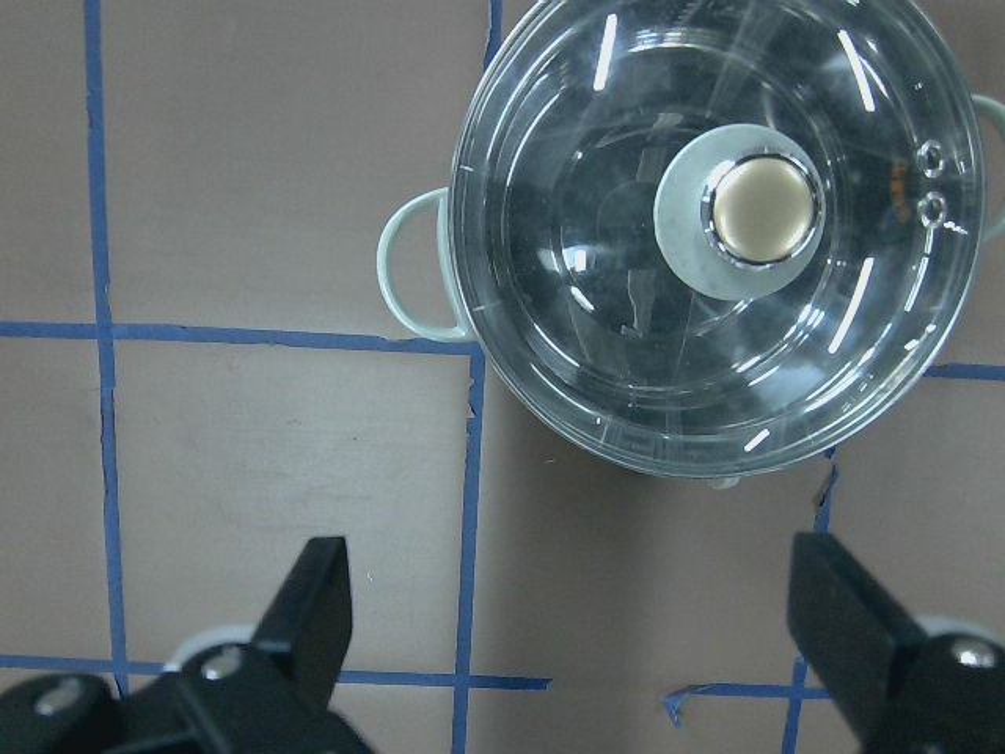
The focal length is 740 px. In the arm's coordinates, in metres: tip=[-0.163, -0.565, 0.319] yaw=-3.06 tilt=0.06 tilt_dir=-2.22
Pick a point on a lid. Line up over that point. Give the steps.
Lid: pixel (716, 200)
Spot straight below the gripper: (533, 392)
Offset right in the picture: about 0.067 m
Offset up in the picture: about 0.083 m
Picture right, in the arm's axes = (cos(yaw), sin(yaw)) = (cos(-3.06), sin(-3.06)) = (-0.997, -0.082)
Picture up, in the arm's axes = (-sin(yaw), cos(yaw)) = (0.082, -0.997)
Move = offset right * picture right + offset up * picture up = 0.067 * (-0.997, -0.082) + 0.083 * (0.082, -0.997) = (-0.060, -0.088) m
Target = tip + move = (-0.163, -0.565) + (-0.060, -0.088) = (-0.223, -0.653) m
Length of the move = sqrt((-0.060)^2 + (-0.088)^2) = 0.107 m
Lined up before moving (within 0.02 m)? 0.107 >= 0.02, so no
